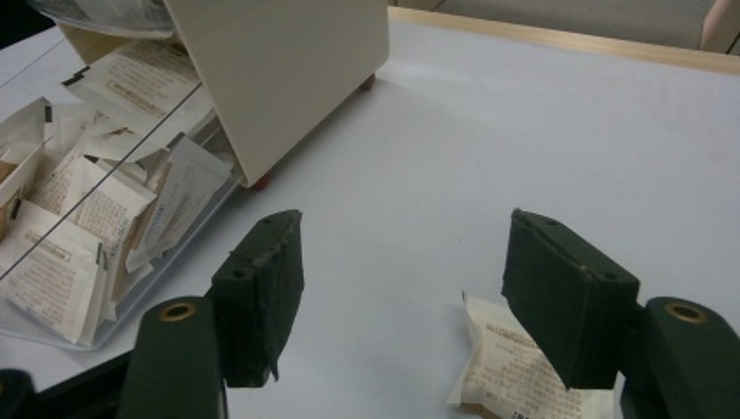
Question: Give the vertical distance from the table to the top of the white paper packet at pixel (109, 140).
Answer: 75 millimeters

